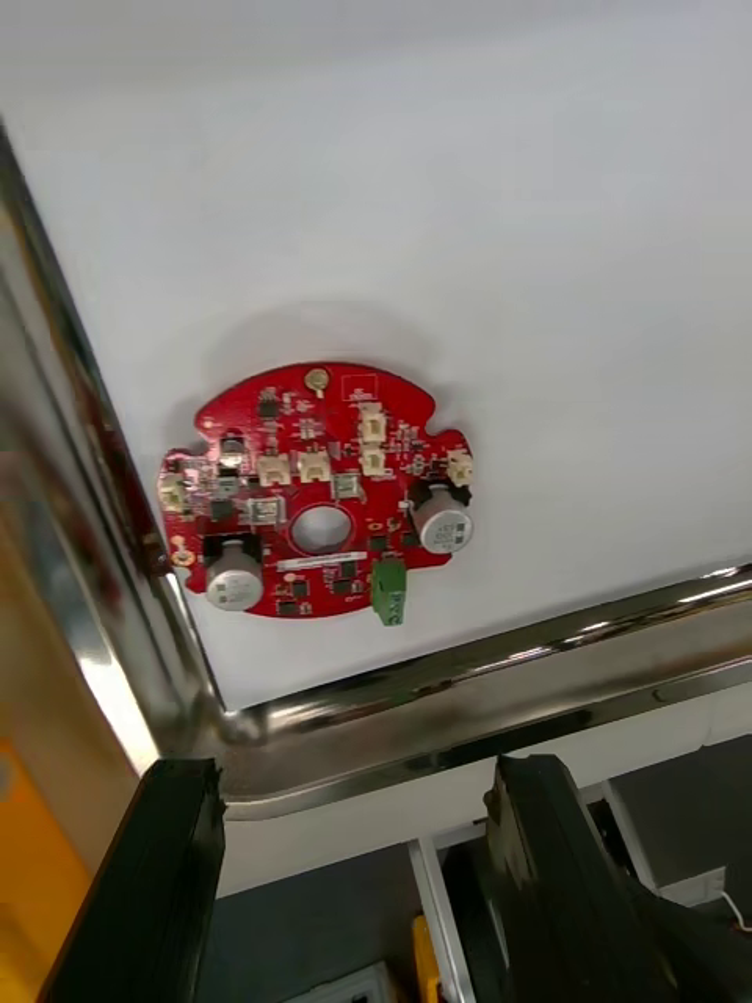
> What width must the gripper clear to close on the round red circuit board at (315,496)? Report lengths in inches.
3.6 inches.
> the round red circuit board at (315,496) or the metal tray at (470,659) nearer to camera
The round red circuit board.
